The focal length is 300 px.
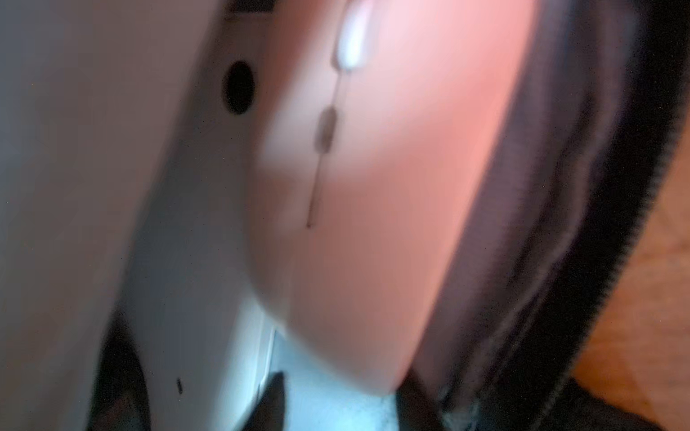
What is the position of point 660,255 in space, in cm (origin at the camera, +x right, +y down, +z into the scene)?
(6.5, 0.8, 6.2)

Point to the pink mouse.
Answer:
(387,162)

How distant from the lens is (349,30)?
0.071 meters

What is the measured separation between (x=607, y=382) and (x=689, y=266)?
0.030 metres

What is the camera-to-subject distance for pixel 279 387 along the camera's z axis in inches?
3.35

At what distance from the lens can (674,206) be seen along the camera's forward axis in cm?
6.0

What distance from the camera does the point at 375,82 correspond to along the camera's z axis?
6.8 cm

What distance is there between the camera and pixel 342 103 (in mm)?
71

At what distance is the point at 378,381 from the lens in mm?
82

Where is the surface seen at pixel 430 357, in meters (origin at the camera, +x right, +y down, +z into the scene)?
(0.025, 0.039, 0.087)

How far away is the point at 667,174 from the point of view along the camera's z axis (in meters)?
0.060

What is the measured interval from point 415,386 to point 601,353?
45 millimetres

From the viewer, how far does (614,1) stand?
0.062 metres

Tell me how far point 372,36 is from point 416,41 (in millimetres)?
10

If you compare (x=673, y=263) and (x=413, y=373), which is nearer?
(x=673, y=263)
